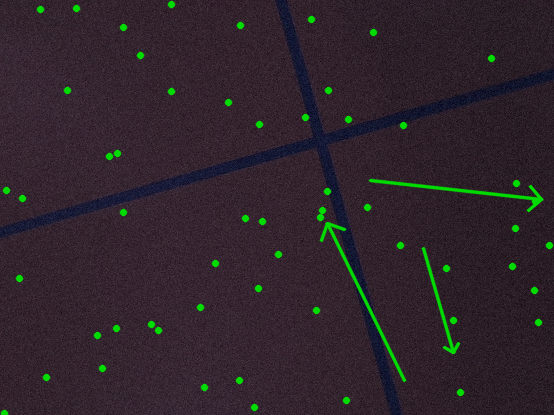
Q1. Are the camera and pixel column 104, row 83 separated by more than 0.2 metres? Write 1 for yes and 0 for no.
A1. 1

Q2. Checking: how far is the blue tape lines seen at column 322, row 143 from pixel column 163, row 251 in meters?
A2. 0.176 metres.

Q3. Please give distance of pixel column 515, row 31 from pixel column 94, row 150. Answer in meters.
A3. 0.391 metres.

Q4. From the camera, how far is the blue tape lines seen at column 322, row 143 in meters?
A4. 0.360 metres.

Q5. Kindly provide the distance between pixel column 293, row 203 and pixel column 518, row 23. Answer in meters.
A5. 0.251 metres.

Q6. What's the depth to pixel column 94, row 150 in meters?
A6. 0.375 metres.

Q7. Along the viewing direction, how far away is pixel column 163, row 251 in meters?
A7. 0.373 metres.

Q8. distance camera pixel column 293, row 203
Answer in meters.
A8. 0.363 metres.

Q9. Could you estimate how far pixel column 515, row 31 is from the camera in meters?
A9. 0.348 metres.

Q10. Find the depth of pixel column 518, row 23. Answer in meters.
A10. 0.348 metres.

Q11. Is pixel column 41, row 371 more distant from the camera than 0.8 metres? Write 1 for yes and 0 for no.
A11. 0

